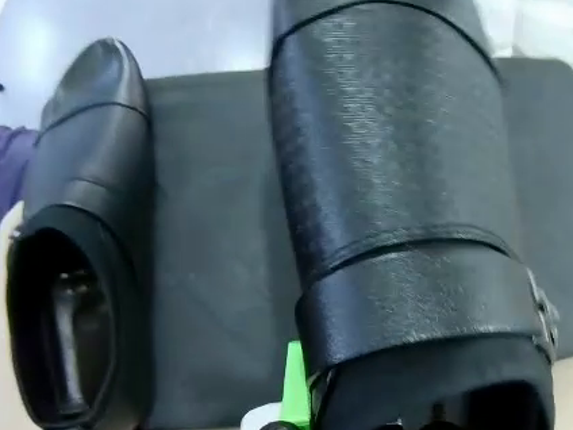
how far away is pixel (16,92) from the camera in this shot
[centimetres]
168.7cm

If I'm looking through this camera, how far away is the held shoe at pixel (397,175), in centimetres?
11.3cm

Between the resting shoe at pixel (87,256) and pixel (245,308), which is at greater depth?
pixel (245,308)

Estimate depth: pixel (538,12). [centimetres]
47.5cm

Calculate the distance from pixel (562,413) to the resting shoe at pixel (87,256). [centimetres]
38.6cm

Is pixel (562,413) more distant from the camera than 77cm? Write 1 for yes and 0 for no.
0

